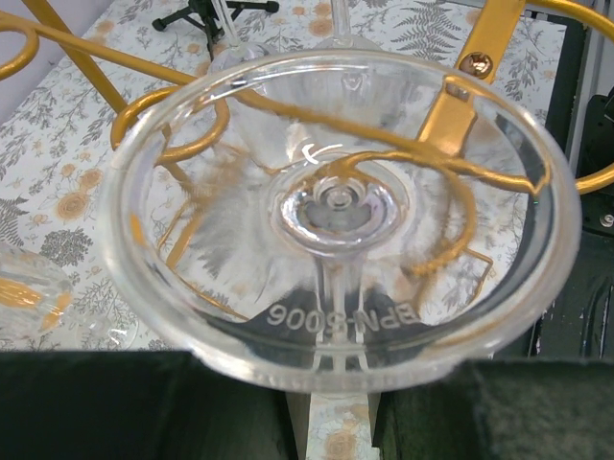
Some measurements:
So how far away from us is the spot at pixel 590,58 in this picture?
21.1 inches.
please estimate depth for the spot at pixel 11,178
22.5 inches.
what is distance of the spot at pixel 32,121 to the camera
24.1 inches.
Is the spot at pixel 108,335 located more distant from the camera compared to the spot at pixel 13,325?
Yep.
